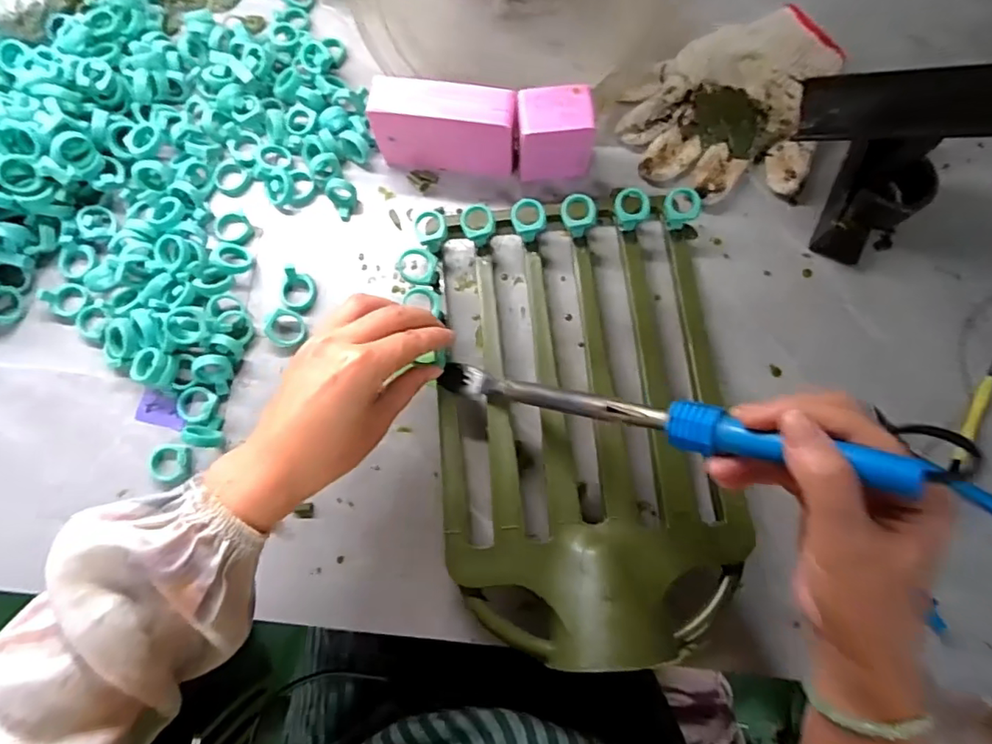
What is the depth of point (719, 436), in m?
0.319
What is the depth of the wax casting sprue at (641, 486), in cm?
39.5
